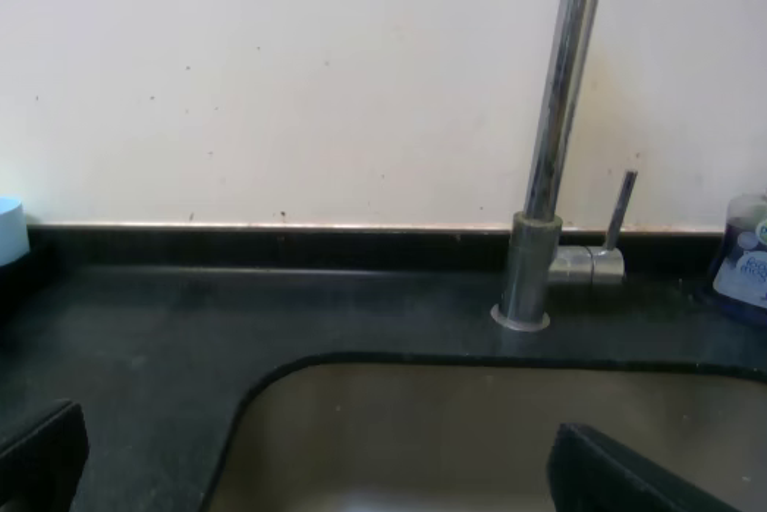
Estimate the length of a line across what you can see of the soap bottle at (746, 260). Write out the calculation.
Real size ≈ 10.0 cm
Edge pixels: (746, 195), (746, 319)
Size in the image = 319 - 195 = 124 px
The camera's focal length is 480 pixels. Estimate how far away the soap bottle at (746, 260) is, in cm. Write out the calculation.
Depth = focal length * real size / size in the image = 480 * 10.0 / 124 = 38.7 cm
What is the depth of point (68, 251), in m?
0.53
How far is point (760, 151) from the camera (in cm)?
41.6
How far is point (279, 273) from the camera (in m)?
0.50
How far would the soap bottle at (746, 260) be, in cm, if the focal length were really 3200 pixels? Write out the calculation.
Depth = focal length * real size / size in the image = 3200 * 10.0 / 124 = 258.1 cm
